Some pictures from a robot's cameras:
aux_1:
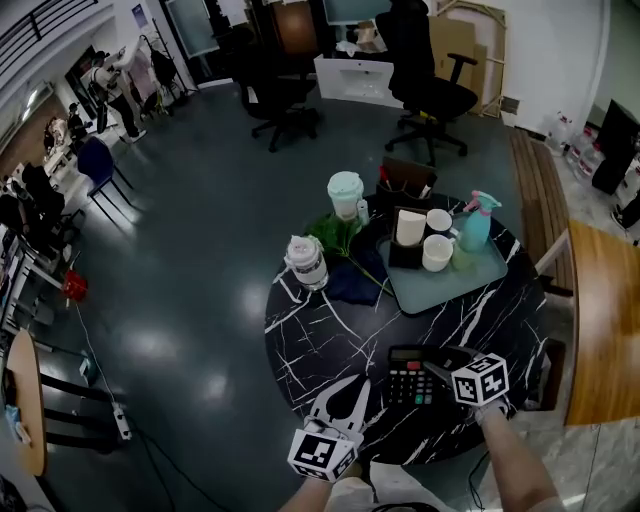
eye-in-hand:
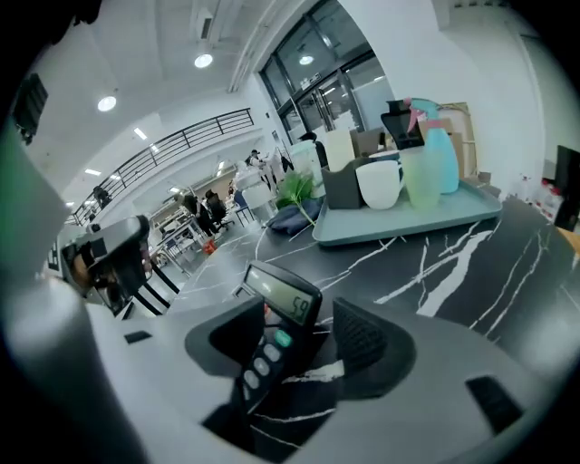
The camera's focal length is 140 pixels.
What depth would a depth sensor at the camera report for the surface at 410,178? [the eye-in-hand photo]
About 7 inches
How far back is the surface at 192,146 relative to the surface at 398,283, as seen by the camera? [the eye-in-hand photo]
About 120 inches
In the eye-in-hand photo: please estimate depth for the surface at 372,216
About 9 inches
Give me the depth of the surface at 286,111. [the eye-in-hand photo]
About 135 inches
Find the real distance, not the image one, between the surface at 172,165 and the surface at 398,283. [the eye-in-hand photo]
About 199 inches
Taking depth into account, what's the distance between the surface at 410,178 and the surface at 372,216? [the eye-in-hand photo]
About 4 inches
